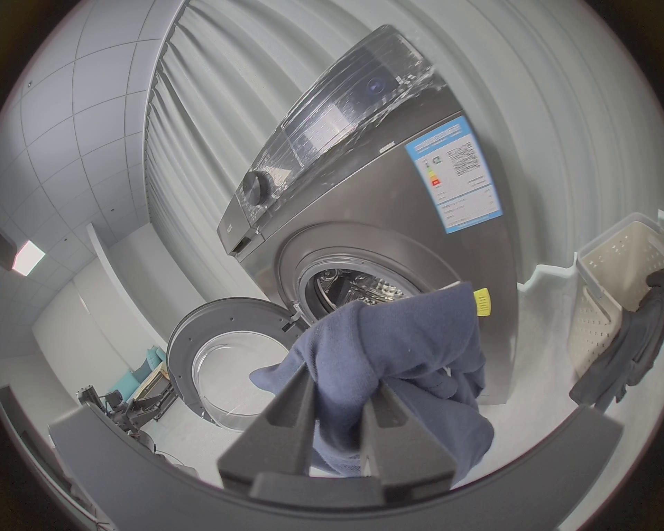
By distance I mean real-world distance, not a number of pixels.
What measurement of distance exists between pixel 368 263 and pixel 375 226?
0.218 feet

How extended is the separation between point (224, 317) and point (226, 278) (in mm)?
1832

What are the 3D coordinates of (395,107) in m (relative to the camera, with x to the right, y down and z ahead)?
(0.060, -0.151, 0.132)

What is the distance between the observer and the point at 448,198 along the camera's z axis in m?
0.166

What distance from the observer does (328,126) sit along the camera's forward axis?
0.569 ft

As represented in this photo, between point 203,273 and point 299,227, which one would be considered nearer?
point 299,227

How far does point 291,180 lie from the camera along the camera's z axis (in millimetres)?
237

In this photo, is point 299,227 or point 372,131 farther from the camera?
point 299,227

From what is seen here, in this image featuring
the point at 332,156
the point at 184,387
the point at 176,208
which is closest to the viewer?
the point at 332,156

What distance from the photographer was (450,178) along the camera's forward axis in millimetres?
154

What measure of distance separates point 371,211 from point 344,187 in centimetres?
4.6

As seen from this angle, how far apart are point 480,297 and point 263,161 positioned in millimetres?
387

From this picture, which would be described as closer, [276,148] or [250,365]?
[276,148]

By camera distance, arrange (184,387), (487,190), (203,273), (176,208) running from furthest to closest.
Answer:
(203,273)
(176,208)
(184,387)
(487,190)

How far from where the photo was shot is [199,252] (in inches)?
78.85

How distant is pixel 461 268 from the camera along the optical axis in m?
0.202

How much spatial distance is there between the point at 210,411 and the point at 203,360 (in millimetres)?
185

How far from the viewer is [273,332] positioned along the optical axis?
1.495ft

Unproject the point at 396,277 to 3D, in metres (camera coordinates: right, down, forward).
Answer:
(0.099, 0.018, 0.269)

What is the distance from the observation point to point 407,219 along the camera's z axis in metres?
0.205

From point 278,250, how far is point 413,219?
0.881 feet

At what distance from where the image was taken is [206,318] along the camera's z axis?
387 millimetres

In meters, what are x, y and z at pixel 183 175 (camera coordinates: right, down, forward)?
(-1.385, -0.830, 1.252)
